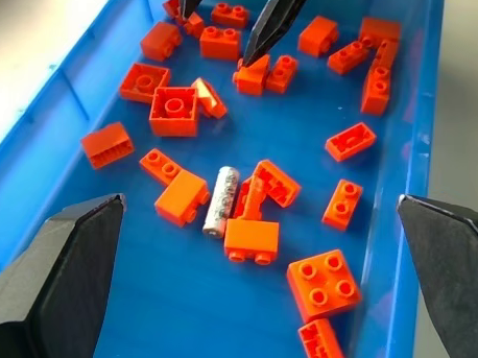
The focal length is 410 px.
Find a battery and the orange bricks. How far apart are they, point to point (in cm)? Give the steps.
Battery: pixel (220, 200), depth ≈ 24.4 cm
Orange bricks: pixel (173, 110), depth ≈ 28.5 cm
Difference in the image plane ≈ 7.0 cm
Depth difference = 28.5 − 24.4 = 4.1 cm
Straight-line distance = √(difference in the image plane² + depth difference²) = √(7.0² + 4.1²) = 8.1 cm
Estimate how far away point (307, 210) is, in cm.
25.4
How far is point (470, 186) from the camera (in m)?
0.262
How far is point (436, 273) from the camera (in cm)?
8.3
